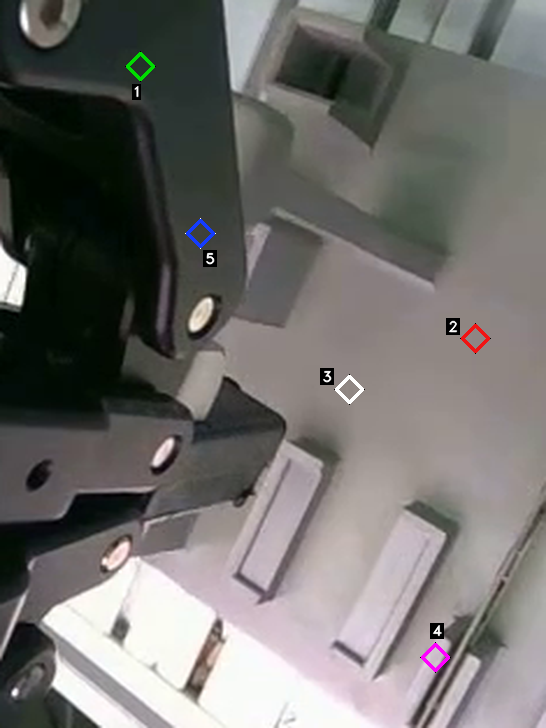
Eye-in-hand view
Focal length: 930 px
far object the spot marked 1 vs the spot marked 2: the spot marked 2
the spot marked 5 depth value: 10.8 cm
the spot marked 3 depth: 32.8 cm
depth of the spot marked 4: 28.7 cm
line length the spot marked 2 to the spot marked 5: 21.5 cm
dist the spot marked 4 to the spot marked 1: 24.1 cm
